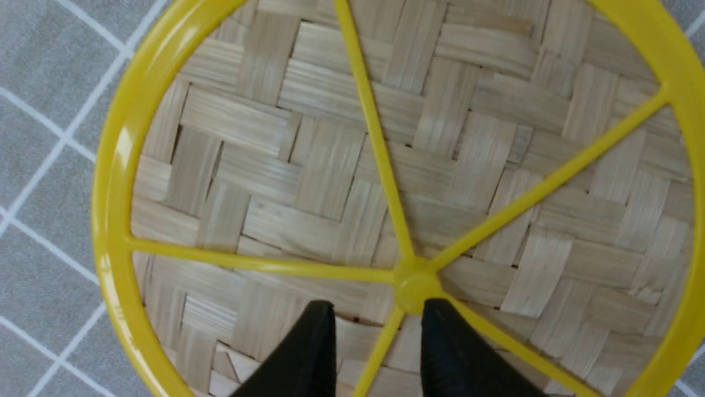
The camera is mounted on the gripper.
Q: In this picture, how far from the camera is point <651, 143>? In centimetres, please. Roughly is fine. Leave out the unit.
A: 16
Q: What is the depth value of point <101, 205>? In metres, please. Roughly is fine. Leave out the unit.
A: 0.17
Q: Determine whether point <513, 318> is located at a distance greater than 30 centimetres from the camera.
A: no
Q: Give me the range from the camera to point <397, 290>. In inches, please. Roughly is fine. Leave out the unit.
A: 6
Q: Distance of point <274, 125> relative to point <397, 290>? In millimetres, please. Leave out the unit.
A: 64
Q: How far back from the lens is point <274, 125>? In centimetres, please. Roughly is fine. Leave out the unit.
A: 16
